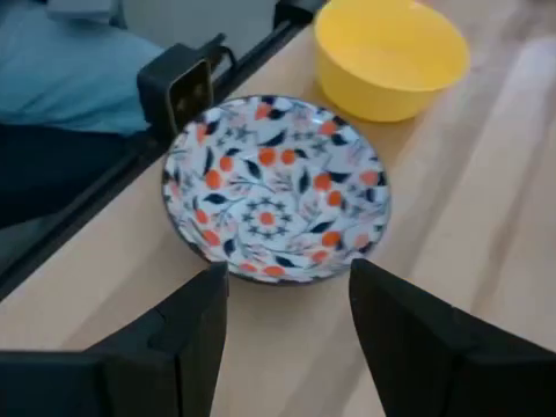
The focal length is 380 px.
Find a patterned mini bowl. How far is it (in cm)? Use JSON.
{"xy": [277, 190], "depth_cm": 24.6}
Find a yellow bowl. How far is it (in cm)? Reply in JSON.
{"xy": [393, 51], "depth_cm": 32.5}
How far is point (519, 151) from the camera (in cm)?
29.8
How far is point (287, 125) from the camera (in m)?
0.235
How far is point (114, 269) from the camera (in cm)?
22.3
